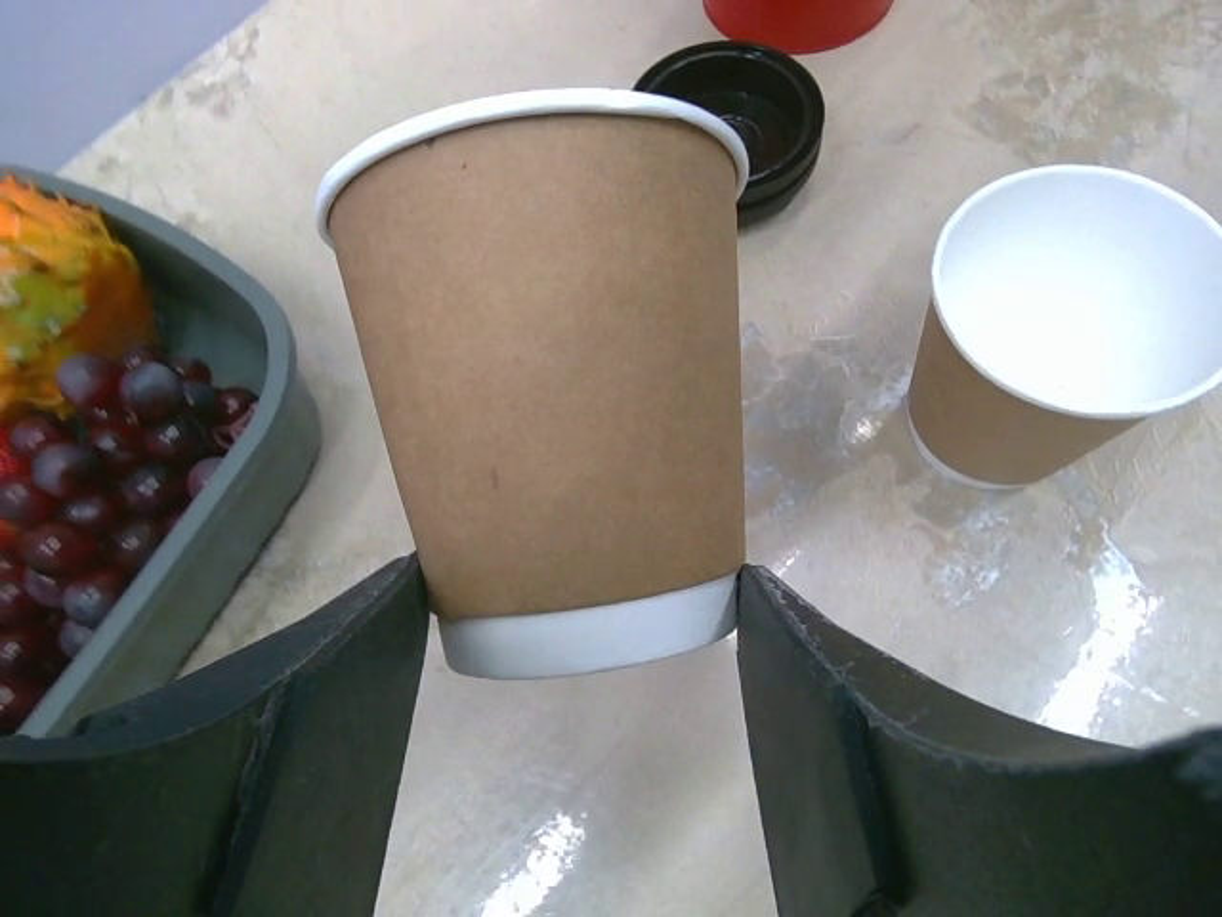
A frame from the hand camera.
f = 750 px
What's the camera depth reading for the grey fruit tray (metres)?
0.273 metres
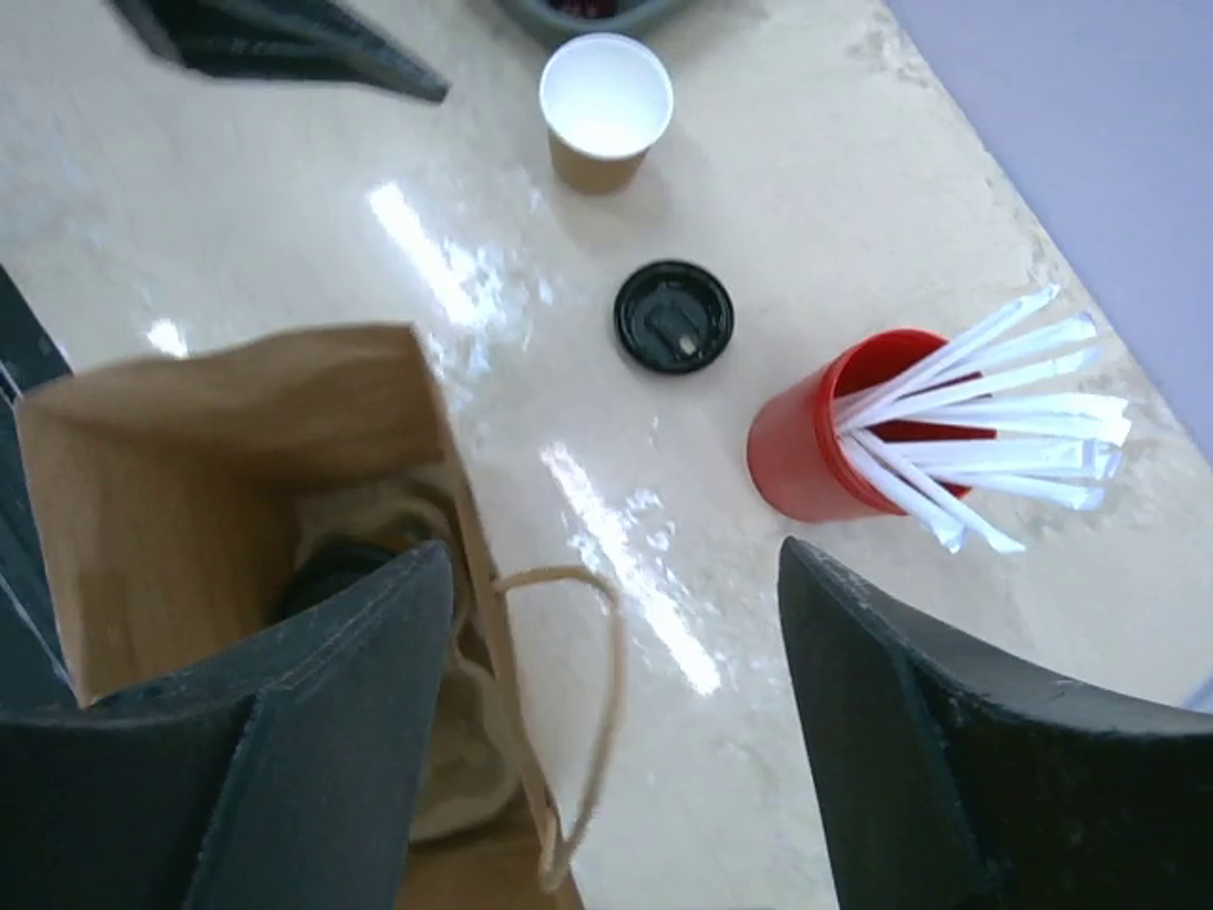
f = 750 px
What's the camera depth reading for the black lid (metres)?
0.567 metres
